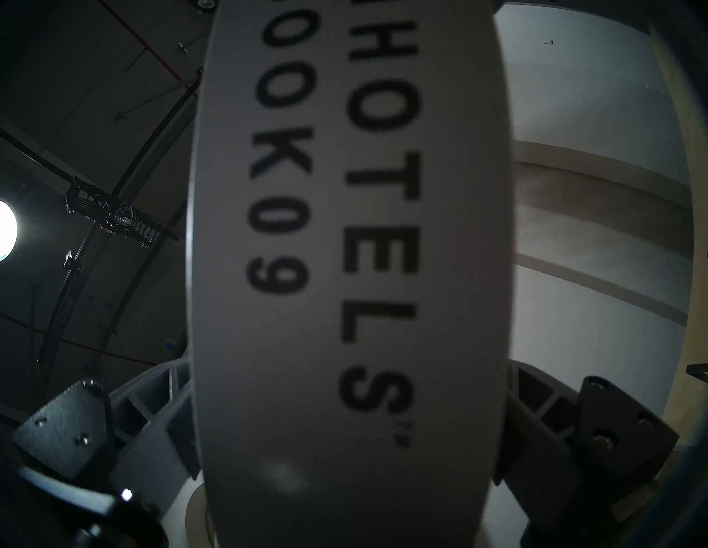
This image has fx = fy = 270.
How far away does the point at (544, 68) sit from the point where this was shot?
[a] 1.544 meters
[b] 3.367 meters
[a] 1.544 meters
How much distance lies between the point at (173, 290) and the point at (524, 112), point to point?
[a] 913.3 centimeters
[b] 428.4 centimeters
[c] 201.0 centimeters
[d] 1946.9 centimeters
[b] 428.4 centimeters
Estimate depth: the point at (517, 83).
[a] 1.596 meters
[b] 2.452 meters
[a] 1.596 meters
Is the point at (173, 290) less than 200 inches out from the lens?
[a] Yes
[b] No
[a] Yes
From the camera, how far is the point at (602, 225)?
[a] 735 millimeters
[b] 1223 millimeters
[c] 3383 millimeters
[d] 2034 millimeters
[b] 1223 millimeters
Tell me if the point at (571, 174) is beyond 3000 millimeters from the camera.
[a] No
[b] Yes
[a] No
